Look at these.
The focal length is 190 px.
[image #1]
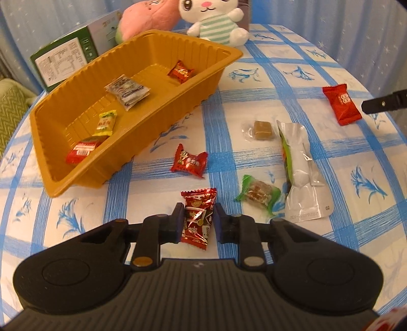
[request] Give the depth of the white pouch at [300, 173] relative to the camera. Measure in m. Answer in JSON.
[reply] {"value_m": 0.162}
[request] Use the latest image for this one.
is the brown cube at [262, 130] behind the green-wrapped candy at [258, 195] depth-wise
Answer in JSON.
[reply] {"value": true}
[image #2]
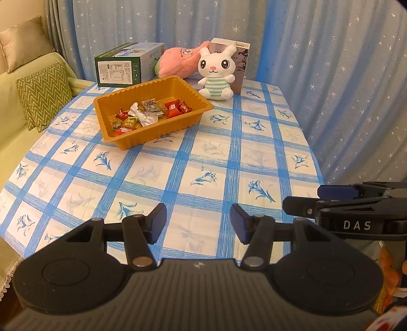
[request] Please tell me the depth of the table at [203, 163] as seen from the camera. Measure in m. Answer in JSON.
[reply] {"value_m": 0.423}
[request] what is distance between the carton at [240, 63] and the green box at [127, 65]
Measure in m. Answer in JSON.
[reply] {"value_m": 0.397}
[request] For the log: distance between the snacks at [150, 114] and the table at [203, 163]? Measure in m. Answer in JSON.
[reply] {"value_m": 0.196}
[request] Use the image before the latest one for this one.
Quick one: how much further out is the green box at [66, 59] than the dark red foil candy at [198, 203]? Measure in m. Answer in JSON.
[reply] {"value_m": 0.170}
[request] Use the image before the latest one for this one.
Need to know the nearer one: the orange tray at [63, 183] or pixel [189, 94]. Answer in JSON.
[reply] {"value": "orange tray at [63, 183]"}
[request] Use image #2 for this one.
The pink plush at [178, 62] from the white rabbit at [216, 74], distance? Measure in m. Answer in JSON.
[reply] {"value_m": 0.170}
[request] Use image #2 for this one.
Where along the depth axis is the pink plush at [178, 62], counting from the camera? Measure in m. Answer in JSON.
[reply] {"value_m": 0.624}
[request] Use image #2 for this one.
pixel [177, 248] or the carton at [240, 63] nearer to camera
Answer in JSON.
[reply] {"value": "pixel [177, 248]"}
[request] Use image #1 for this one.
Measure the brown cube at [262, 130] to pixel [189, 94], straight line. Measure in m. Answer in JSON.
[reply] {"value_m": 0.094}
